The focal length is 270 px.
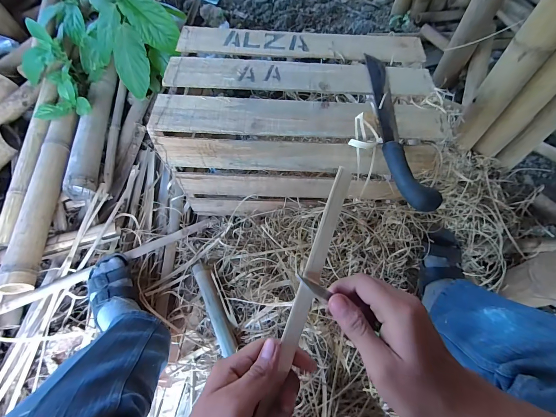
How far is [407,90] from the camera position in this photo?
22.26 inches

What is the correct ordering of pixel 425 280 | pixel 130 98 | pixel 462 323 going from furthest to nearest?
pixel 130 98 > pixel 425 280 > pixel 462 323

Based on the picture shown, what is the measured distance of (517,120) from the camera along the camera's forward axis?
734 mm

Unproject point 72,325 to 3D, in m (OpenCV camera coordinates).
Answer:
(-0.523, 0.297, 0.678)

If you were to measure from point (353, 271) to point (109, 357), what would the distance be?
506mm

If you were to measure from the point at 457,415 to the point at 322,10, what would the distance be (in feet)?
5.318

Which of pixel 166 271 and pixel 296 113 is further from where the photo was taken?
pixel 166 271

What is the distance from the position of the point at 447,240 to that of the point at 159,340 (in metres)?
0.697

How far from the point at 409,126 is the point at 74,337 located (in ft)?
3.036

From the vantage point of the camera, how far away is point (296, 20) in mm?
1305

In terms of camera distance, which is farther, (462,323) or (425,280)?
(425,280)

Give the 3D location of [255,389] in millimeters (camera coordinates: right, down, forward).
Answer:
(-17, 134, 197)

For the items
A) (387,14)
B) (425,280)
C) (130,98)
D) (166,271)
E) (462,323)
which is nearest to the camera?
(462,323)

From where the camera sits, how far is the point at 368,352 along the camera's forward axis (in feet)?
0.661

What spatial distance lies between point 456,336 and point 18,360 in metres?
0.930

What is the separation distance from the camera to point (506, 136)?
779 millimetres

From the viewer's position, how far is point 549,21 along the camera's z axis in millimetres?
526

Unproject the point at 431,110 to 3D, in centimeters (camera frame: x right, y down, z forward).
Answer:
(30.7, -19.7, 53.4)

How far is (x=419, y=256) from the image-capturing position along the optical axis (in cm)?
67.5

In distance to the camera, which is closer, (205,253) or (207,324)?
(207,324)

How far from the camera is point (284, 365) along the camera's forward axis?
0.229 metres

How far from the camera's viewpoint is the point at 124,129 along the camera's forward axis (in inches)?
36.88

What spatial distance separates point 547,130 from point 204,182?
0.958m
